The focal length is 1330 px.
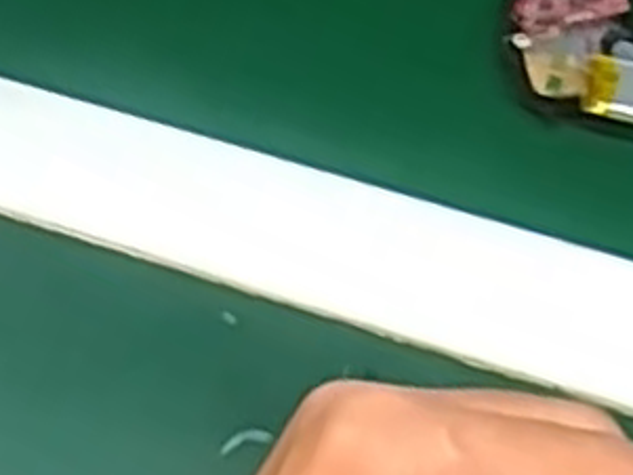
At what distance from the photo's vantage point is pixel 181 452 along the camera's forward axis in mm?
336

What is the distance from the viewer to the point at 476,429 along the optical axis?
26.3 cm

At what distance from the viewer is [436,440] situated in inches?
10.24

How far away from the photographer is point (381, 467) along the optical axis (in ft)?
0.841

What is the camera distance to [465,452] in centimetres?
26.1

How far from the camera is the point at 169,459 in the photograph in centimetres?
33.6

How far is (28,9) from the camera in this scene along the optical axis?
16.29 inches

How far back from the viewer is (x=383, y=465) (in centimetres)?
25.6

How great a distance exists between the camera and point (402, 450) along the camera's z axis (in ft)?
0.845
